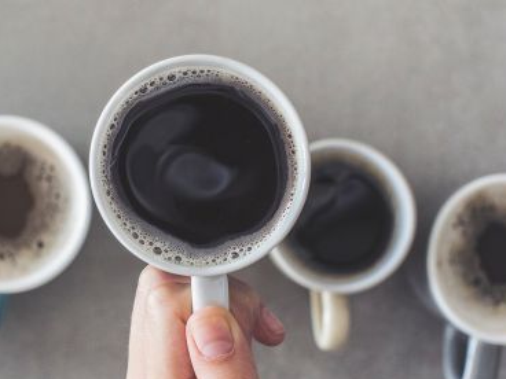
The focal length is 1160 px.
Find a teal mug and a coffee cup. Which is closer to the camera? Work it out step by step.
Teal mug: pixel (2, 214), depth ≈ 58.4 cm
Coffee cup: pixel (200, 168), depth ≈ 48.3 cm
Depths: 48.3 < 58.4
Closer to the camera: coffee cup
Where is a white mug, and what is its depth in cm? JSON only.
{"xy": [277, 223], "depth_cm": 45.4}
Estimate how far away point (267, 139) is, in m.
0.468
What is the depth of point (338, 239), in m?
0.577
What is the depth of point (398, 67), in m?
0.598
